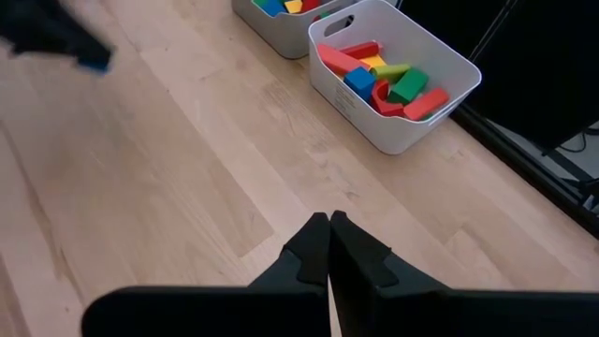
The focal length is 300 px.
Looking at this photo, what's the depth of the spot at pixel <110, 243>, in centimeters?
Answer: About 32.0 cm.
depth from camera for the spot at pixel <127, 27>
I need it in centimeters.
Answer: Its depth is about 48.7 cm.
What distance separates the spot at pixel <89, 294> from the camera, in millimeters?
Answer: About 295 mm from the camera.
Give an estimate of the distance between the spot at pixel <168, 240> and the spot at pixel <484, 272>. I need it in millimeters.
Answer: They're about 348 mm apart.
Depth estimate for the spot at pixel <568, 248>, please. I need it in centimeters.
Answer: The spot at pixel <568, 248> sits about 35.3 cm away.
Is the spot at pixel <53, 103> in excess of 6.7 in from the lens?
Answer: yep
